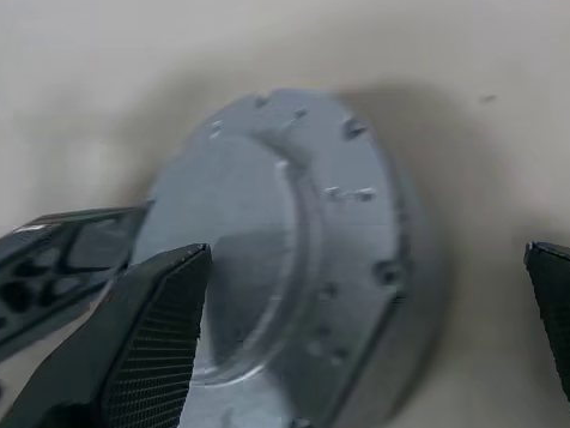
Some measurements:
what is distance between point [141, 380] and point [319, 421]
Give it in meters. A rough figure will do. Number only.
0.04
Estimate the distance from the camera to the round silver motor housing at [392, 277]. Give it in meters. A rough figure will do. Number only.
0.09
camera to point [53, 108] distance pls
Give it in meters. A rough figure will do. Number only.
0.28
